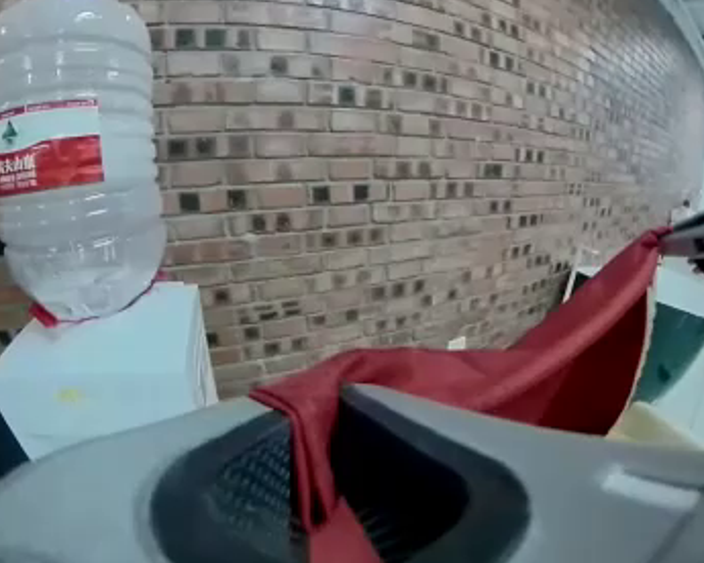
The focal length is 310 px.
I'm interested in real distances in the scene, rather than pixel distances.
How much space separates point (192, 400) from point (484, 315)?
3.551ft

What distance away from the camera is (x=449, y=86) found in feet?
2.503

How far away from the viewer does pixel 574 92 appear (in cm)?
99.2

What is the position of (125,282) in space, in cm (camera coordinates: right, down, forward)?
(-33.8, 0.9, 40.0)

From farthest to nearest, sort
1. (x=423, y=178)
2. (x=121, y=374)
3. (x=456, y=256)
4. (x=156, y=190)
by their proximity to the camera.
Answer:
1. (x=456, y=256)
2. (x=423, y=178)
3. (x=156, y=190)
4. (x=121, y=374)

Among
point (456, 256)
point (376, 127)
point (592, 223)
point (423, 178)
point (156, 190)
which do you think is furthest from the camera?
point (592, 223)

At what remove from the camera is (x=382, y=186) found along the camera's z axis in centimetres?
79.6

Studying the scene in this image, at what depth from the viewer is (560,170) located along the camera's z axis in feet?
3.591

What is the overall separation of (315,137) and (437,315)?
0.716 metres

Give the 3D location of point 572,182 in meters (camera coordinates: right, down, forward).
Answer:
(0.967, -0.404, 1.161)

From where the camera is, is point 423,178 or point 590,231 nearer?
point 423,178

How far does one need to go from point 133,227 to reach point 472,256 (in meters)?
0.980

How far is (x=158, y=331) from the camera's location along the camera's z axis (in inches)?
16.63

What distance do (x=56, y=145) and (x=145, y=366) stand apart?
30.1cm

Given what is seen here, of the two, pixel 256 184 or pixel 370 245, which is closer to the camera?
pixel 256 184

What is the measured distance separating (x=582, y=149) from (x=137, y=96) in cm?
157.5

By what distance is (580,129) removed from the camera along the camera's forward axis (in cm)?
107.9

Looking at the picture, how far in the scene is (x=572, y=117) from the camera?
103.0 cm

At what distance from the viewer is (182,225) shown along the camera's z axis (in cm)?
63.2

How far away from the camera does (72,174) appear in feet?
0.859

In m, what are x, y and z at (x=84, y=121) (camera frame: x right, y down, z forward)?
(-0.306, -0.176, 0.252)

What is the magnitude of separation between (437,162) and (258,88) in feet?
1.738

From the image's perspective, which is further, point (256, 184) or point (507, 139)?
point (507, 139)
